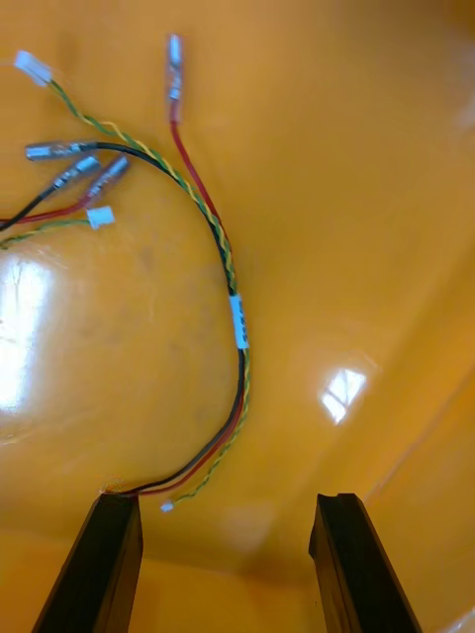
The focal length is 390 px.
Please report the distance between the lens and point (445, 498). Give it in centimeters.
Answer: 17.9 cm
How far does point (283, 451) lie from the point of view of this shot? Give it in centimeters.
Answer: 19.2 cm
Is point (190, 36) farther from the camera than point (22, 609)? True or false?
Answer: false
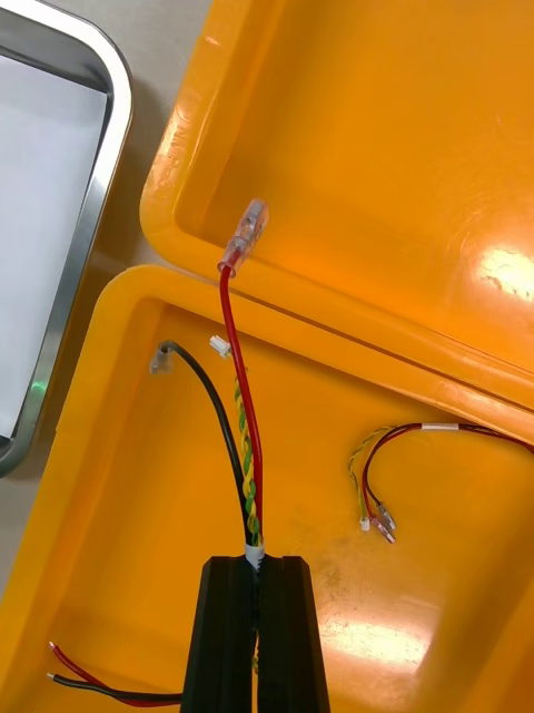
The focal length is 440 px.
Please report the distance between the lens and point (500, 166). Give it in centimeters.
Answer: 25.6 cm
How far does point (286, 39) lie from the point of view of this shot? Give it in centimeters.
Answer: 24.3 cm
Is point (80, 566) farther from the camera than point (478, 125)? True or false?
Answer: true
